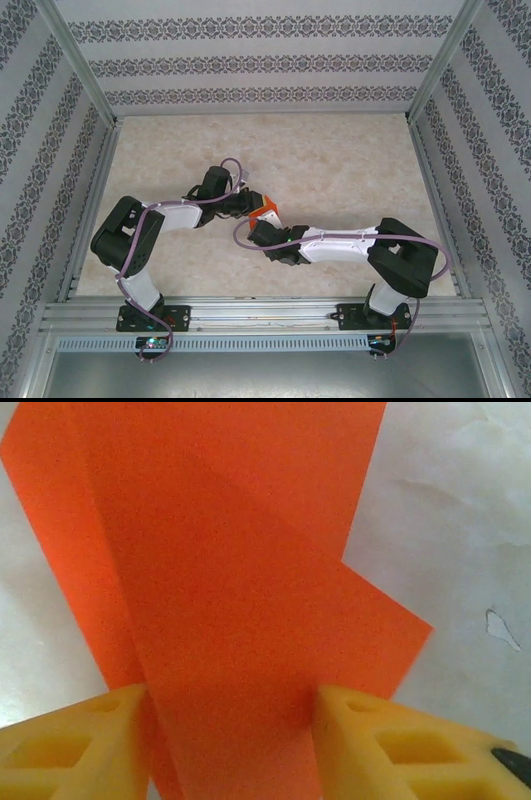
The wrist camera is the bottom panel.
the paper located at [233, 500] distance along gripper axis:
0.04 meters
